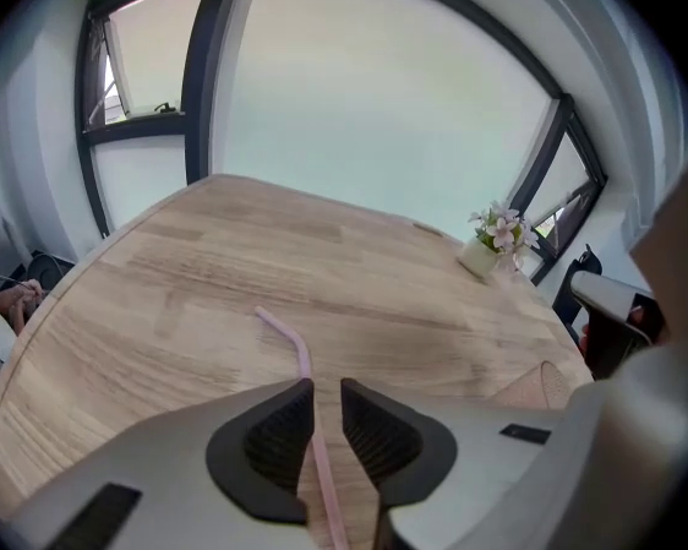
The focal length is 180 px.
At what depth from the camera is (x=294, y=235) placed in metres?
0.29

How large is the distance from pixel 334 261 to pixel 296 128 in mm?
710

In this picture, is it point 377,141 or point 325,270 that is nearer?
point 325,270

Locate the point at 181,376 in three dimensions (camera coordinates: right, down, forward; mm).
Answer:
(-121, 77, 96)

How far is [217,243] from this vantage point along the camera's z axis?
0.22m

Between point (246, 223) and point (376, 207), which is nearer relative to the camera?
point (246, 223)

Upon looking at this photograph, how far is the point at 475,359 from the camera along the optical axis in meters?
0.21

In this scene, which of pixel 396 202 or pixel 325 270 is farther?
pixel 396 202

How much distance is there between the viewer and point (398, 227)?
494 mm

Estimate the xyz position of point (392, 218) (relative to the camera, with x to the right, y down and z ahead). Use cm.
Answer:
(14.6, -16.9, 54.1)

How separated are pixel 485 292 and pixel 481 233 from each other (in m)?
0.14

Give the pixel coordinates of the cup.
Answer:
(544, 388)

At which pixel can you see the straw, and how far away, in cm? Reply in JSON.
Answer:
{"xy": [305, 363], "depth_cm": 14.3}

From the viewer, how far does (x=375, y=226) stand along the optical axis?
1.444ft

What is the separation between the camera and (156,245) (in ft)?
0.58

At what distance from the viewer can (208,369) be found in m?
0.11

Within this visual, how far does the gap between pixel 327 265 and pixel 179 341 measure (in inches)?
7.77

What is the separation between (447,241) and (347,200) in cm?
50.2

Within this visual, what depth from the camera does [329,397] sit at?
5.08 inches
